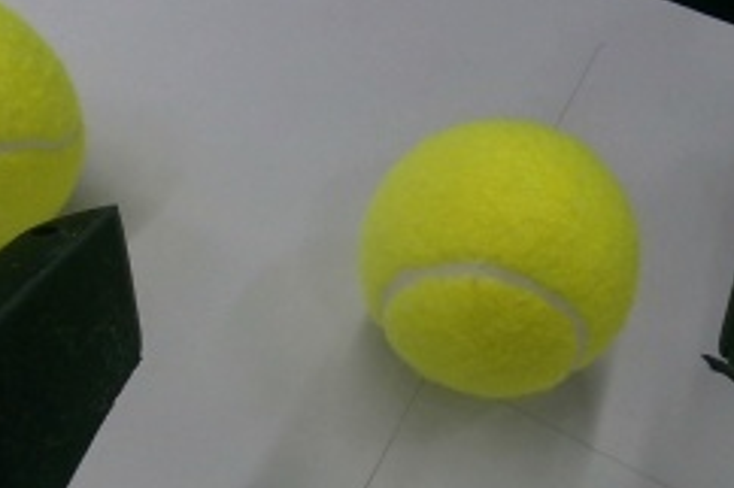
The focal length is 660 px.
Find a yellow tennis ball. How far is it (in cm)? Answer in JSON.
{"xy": [498, 225], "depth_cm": 13.2}
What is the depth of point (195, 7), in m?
0.262
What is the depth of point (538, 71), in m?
0.272
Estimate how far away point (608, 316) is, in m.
0.142
